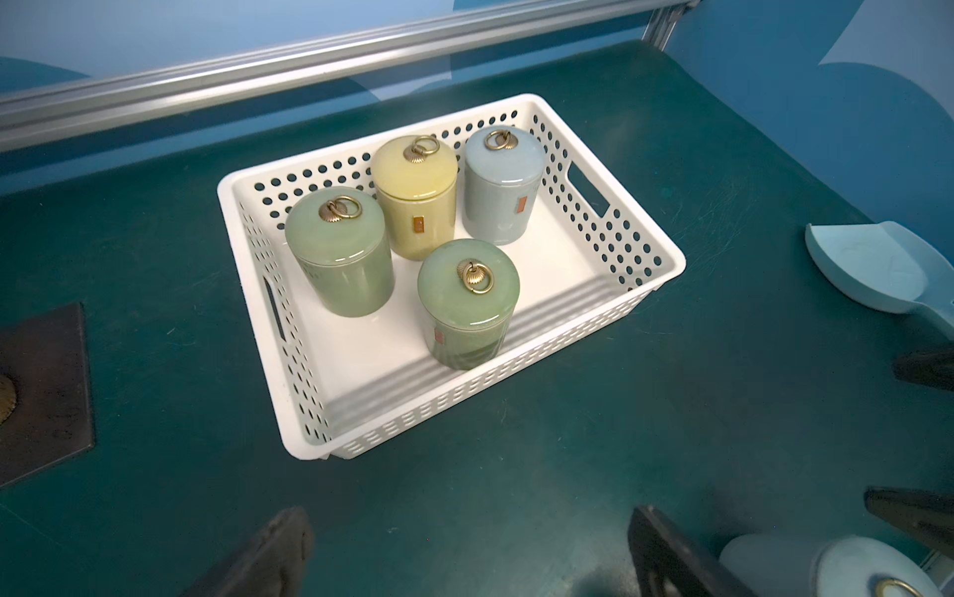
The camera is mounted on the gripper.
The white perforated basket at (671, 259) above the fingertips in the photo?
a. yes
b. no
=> a
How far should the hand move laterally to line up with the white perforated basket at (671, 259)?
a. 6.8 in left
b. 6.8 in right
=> b
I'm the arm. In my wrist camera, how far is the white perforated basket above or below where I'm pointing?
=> 0.2 in up
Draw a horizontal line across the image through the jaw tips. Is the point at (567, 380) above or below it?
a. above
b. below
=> a
